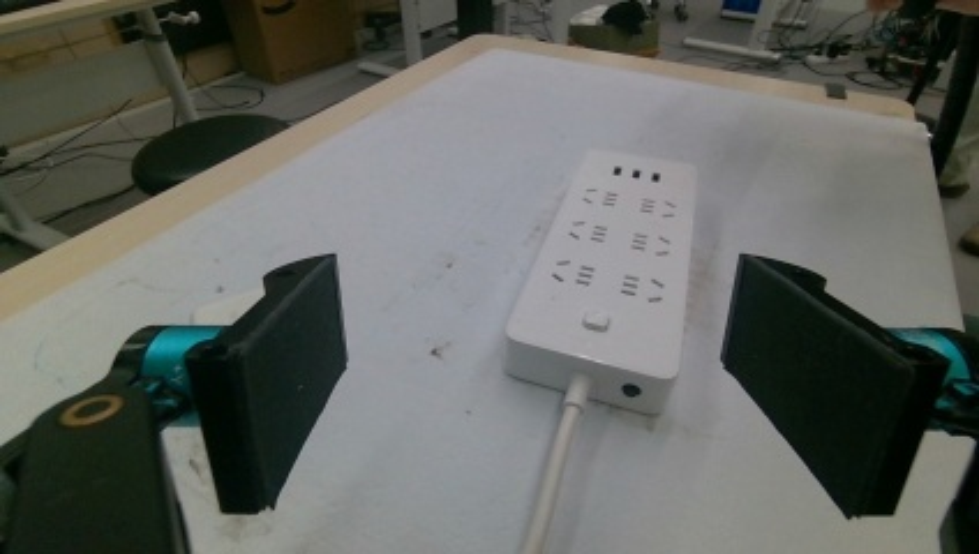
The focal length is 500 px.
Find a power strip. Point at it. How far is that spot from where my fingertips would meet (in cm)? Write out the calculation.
Where the fingertips would meet: at (532, 310), depth ≈ 11.4 cm
Power strip: at (606, 275), depth ≈ 28.6 cm
Ahead = object depth - fingertip depth = 28.6 - 11.4 = 17.2 cm
Right of the fingertips ≈ 5.7 cm
Down from the fingertips ≈ -0.8 cm
Distance = √(ahead² + right² + down²) = √(17.2² + 5.7² + (-0.8)²) = 18.1 cm
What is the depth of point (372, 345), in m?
0.288
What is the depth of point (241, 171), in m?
0.472
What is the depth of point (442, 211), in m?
0.390
